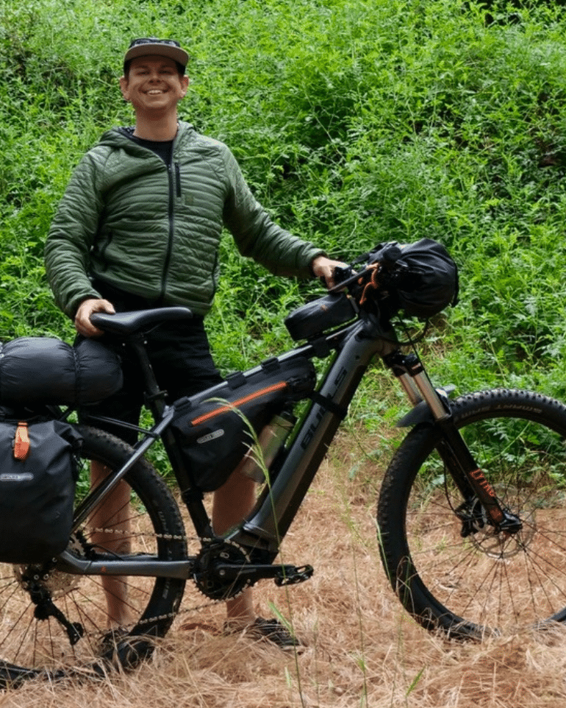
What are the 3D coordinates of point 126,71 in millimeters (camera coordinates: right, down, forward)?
(-517, -928, 3675)

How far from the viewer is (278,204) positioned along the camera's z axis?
23.1 feet

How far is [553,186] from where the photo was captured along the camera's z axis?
6.86 meters

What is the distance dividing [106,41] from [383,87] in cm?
247

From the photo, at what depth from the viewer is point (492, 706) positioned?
3.09 m

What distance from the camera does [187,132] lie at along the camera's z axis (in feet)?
12.4

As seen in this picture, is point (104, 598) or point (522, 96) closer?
point (104, 598)

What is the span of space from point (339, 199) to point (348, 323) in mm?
3240

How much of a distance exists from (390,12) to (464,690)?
20.2 feet

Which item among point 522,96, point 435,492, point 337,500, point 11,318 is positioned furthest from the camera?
point 522,96

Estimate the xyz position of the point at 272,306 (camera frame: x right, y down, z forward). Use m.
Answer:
(-0.06, -0.27, 6.43)

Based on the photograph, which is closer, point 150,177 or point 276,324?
point 150,177

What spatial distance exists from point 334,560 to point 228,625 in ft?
2.92

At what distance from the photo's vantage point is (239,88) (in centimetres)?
767

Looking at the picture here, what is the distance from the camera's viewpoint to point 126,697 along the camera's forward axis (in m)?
3.41

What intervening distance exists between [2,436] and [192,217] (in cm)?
95

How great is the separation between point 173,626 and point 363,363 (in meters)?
1.22

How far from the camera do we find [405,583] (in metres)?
3.52

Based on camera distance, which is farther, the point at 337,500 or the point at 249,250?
the point at 337,500

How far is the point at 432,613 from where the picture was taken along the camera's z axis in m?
3.55

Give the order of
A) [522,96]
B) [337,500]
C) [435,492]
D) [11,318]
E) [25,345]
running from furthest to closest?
[522,96]
[11,318]
[337,500]
[435,492]
[25,345]

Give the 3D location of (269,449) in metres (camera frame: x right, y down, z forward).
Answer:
(-0.04, 0.30, 3.60)

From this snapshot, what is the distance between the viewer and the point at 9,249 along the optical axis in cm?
678
